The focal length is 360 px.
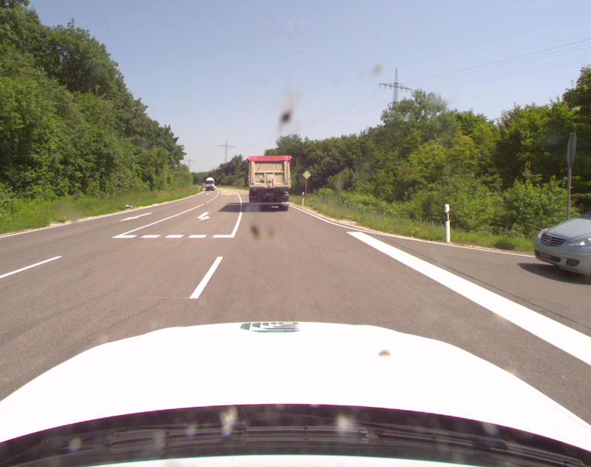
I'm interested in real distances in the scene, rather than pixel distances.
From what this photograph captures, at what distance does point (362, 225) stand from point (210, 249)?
7.89m

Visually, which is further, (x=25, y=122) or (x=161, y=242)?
(x=25, y=122)

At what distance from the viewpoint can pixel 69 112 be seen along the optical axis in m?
23.7

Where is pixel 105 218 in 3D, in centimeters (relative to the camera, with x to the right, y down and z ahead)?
(-992, -77, 1787)

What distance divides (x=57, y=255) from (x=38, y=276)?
7.44ft

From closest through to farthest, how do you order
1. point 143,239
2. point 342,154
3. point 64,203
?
1. point 143,239
2. point 64,203
3. point 342,154

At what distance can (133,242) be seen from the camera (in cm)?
1011

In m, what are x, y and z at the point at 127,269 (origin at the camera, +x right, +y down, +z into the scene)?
(-3.28, 0.68, 6.83)

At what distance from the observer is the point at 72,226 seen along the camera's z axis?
14.3m

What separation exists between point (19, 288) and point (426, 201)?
16.2 m

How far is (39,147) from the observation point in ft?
65.5

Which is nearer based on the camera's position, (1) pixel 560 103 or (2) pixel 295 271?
(2) pixel 295 271

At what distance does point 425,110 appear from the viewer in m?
33.3

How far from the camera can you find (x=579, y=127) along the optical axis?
19.7 m

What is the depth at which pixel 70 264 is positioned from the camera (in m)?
7.12

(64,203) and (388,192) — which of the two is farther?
(388,192)

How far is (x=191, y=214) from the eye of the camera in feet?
67.1

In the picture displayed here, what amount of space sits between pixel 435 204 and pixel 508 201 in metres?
3.13

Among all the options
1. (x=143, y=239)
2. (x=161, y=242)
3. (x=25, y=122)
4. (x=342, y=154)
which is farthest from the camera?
(x=342, y=154)

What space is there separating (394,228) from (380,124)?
2598cm

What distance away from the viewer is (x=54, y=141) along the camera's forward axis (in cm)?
2069

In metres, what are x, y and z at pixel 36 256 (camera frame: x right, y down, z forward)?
(-6.00, 0.53, 7.94)

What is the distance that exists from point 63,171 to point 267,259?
21.7 metres
